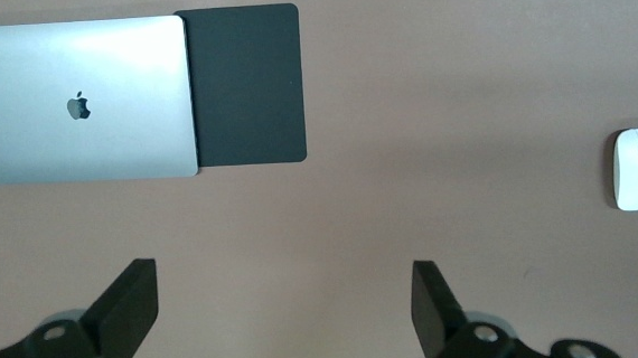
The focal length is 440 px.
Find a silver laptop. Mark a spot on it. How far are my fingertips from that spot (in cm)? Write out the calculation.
Where the fingertips would meet: pixel (284, 282), depth ~ 16.4 cm
Silver laptop: pixel (85, 100), depth ~ 56.5 cm
Forward = object depth - fingertip depth = 56.5 - 16.4 = 40.1 cm
Right of the fingertips ~ -28.5 cm
Down from the fingertips ~ -8.7 cm
Straight-line distance = sqrt(forward**2 + right**2 + down**2) = sqrt(40.1**2 + (-28.5)**2 + (-8.7)**2) = 50.0 cm
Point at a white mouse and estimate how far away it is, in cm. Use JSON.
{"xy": [637, 152], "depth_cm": 55.5}
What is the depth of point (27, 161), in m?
0.581
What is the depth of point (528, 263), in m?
0.605
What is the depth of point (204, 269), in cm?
61.2
